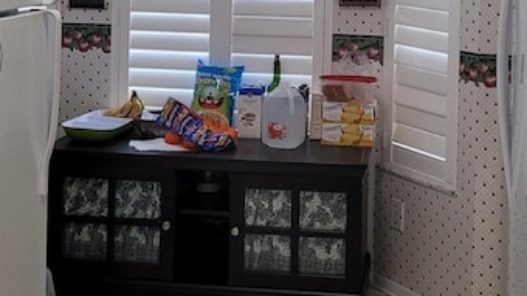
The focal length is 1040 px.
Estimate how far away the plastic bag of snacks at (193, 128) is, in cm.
430.1
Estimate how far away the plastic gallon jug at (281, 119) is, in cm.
434.0
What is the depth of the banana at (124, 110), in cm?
454.3
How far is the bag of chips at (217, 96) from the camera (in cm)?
442.2
